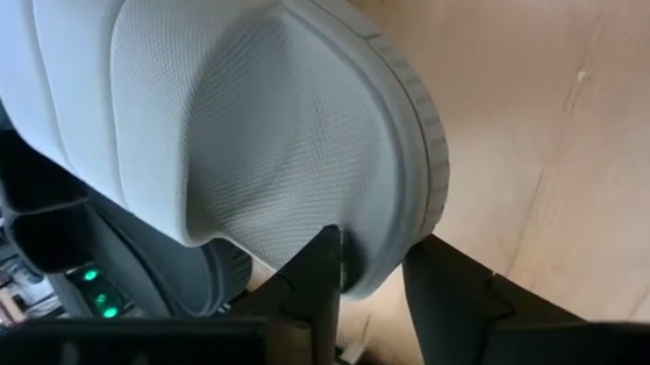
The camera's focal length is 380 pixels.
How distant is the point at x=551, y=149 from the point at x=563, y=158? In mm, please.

5 mm

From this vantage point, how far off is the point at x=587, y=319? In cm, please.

15.7 cm

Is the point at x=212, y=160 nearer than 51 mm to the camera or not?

no

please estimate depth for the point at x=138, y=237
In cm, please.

20.6 cm

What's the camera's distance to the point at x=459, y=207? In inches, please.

6.7 in

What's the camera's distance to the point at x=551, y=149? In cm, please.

13.6 cm

